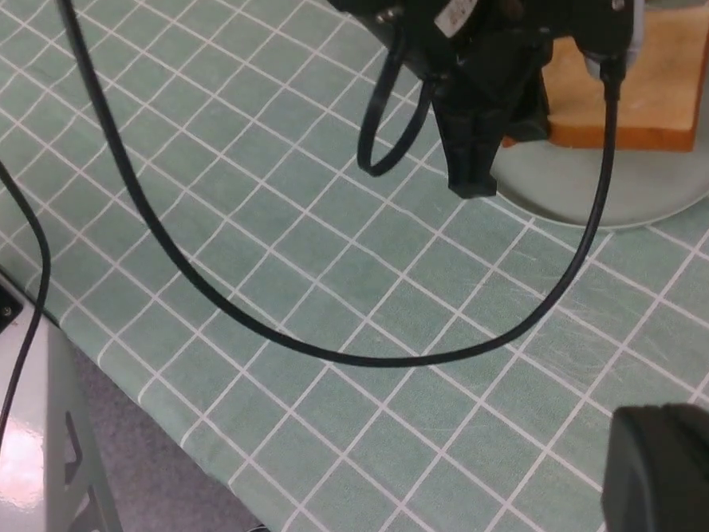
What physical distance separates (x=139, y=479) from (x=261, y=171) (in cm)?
89.6

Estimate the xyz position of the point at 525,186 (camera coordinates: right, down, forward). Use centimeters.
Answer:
(11.9, -5.6, 50.4)

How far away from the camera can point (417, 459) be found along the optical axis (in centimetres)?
44.1

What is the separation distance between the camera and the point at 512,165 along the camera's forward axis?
514mm

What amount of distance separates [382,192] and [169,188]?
0.579ft

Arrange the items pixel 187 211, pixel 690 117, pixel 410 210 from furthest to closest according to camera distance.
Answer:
1. pixel 187 211
2. pixel 410 210
3. pixel 690 117

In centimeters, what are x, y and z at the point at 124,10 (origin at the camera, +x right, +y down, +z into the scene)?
(-21.5, -23.9, 69.5)

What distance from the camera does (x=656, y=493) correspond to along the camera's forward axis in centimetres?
8.7

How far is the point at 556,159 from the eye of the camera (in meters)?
0.507

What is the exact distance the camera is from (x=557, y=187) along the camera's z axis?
0.497 m

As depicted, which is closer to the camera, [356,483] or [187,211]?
[356,483]

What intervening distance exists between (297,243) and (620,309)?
8.97 inches

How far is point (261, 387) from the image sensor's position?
0.488 metres

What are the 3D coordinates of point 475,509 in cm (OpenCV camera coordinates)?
(7.1, 14.3, 42.0)

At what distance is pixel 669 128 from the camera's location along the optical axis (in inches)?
16.88

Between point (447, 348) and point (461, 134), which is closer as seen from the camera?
point (461, 134)

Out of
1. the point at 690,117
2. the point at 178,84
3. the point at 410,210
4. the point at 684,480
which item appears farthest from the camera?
the point at 178,84

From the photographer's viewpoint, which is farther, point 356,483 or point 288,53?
point 288,53

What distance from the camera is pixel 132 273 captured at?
55.7 centimetres

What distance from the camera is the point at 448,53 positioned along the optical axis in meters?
0.343

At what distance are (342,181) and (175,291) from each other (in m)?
0.149

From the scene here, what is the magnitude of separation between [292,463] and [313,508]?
32 mm

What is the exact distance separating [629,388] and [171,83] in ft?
1.473
